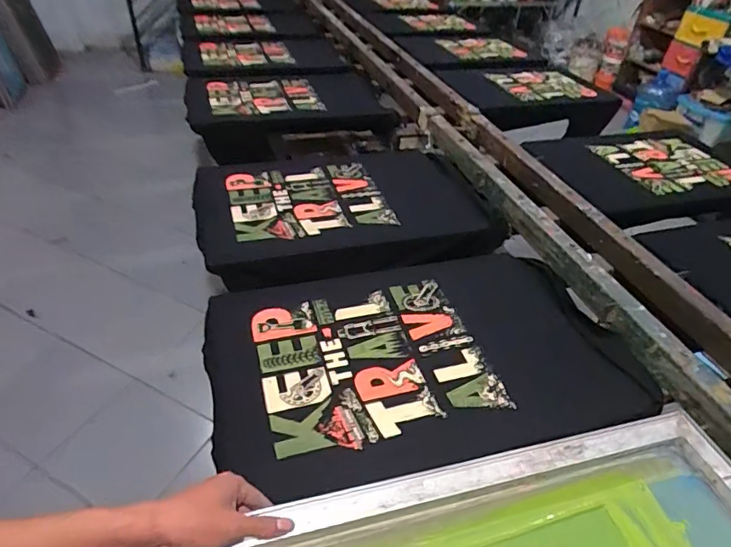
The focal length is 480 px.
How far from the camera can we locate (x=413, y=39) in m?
2.480

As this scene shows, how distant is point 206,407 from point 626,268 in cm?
143.5

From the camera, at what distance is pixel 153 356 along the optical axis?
194.4 cm

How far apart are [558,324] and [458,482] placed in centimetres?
53.4

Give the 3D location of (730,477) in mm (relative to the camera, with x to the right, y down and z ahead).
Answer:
(468, 262, 615)

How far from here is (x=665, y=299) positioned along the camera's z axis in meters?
0.919

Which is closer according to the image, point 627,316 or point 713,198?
point 627,316

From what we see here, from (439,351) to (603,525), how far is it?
1.050 feet

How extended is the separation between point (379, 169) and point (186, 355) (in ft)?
3.715

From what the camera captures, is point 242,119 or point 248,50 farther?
point 248,50

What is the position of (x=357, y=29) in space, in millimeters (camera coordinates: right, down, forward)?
(-40, -1204, 2365)

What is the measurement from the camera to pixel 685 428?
2.201 feet

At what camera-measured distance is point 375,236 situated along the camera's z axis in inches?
40.41

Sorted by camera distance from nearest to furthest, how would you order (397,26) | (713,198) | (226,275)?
(226,275)
(713,198)
(397,26)

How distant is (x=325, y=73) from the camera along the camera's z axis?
189.0 cm

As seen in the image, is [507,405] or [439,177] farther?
[439,177]

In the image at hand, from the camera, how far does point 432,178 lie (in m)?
1.266

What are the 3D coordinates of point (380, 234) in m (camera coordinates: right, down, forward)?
(0.032, -0.083, 1.030)

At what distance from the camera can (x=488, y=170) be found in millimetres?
1188

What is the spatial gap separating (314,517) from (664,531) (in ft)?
1.363

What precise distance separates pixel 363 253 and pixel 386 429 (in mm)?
418

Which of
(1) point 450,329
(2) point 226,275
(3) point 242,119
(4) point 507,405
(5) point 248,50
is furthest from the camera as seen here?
(5) point 248,50

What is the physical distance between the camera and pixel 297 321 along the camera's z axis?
2.667ft
